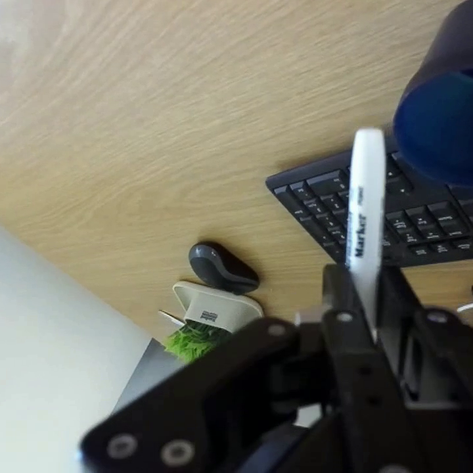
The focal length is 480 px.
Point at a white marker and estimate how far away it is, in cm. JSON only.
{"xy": [365, 224], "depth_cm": 16.3}
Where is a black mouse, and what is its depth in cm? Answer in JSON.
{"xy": [219, 268], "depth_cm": 58.4}
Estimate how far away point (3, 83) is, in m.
0.483
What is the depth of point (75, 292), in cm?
98.8
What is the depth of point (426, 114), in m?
0.257
